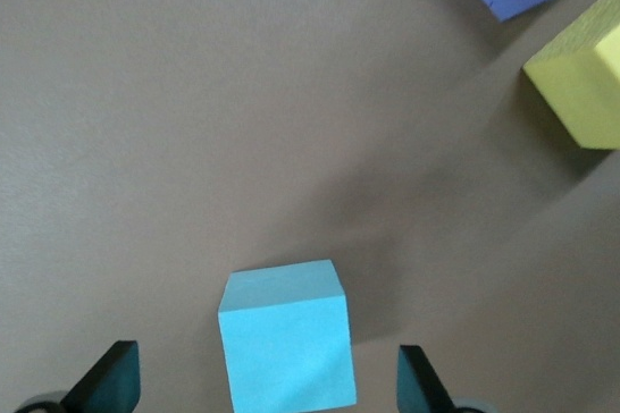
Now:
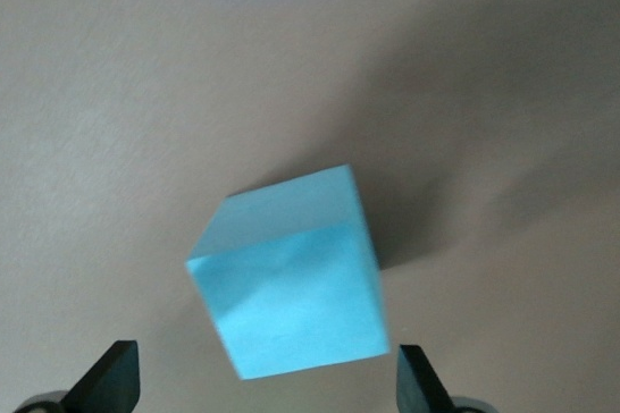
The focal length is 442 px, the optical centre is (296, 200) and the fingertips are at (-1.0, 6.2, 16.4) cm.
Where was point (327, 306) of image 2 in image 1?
[316, 361]
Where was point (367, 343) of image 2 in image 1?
[341, 394]
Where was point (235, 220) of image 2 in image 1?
[248, 289]
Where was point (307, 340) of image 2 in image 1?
[296, 388]
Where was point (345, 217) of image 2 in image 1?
[341, 293]
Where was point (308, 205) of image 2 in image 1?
[307, 284]
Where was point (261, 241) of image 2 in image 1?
[278, 304]
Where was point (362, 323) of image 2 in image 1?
[341, 377]
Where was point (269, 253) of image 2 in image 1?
[282, 314]
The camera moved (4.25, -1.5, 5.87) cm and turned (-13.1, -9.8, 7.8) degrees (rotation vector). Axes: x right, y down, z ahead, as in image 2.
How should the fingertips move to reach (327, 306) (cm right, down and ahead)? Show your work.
Same point in image 1: (316, 361)
Lens distortion: small
Without the rotation = (316, 361) rotated by (13.1, 9.8, -7.8) degrees = (405, 247)
Shift in x = 405 - 327 = 78 px
Pixels from centre = 405 - 296 = 109 px
Depth = (focal length * move right - pixels from centre * move ahead) / shift = (442 * 4.25 - 109 * 5.87) / 78 = (1878.5 - 639.83) / 78 = 1238.67 / 78 = 15.9 cm
Right of the camera = (x - centre x) * depth / focal length = (327 - 296) * 15.9 / 442 = 1.1 cm
Down from the camera = (y - centre y) * depth / focal length = (306 - 200) * 15.9 / 442 = 3.8 cm
From the fingertips = (right, down, depth) - fingertips = (1.1, 3.8, 15.9) - (-1.0, 6.2, 16.4) = (2.1, -2.4, -0.5) cm
Is that point where the fingertips would close? no
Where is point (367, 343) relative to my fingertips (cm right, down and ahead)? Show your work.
Same point in image 1: (341, 394)
Lens distortion: small
Without the rotation = (341, 394) rotated by (13.1, 9.8, -7.8) degrees = (432, 275)
Shift in y = 275 - 343 = -68 px
Pixels from centre = 275 - 200 = 75 px
Depth = (focal length * move down - pixels from centre * move ahead) / shift = (442 * (-1.5) - 75 * 5.87) / (-68) = (-663 - 440.25) / (-68) = -1103.25 / (-68) = 16.2 cm
Right of the camera = (x - centre x) * depth / focal length = (367 - 296) * 16.2 / 442 = 2.6 cm
Down from the camera = (y - centre y) * depth / focal length = (343 - 200) * 16.2 / 442 = 5.2 cm
From the fingertips = (right, down, depth) - fingertips = (2.6, 5.2, 16.2) - (-1.0, 6.2, 16.4) = (3.6, -1.0, -0.2) cm
Is that point where the fingertips would close? maybe
